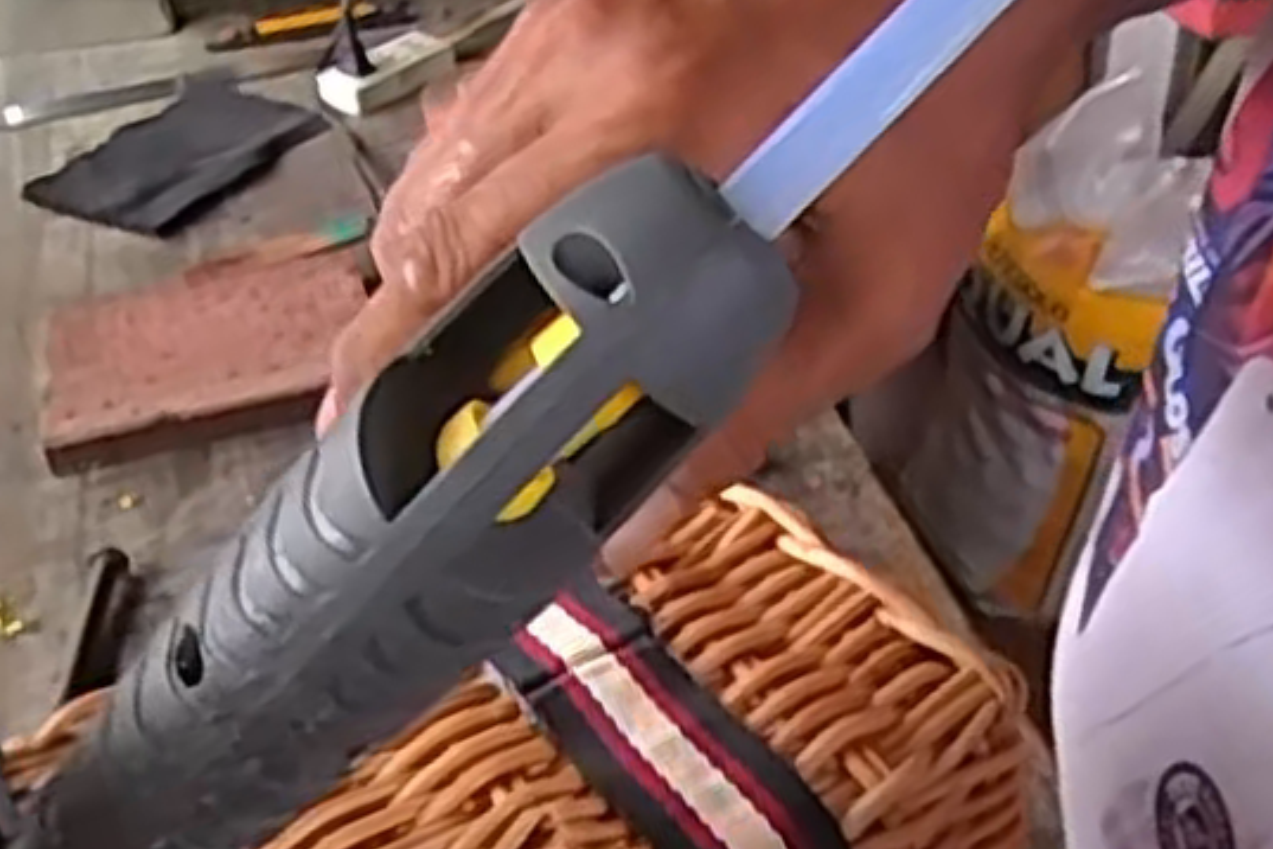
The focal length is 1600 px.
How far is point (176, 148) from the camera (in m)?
1.143
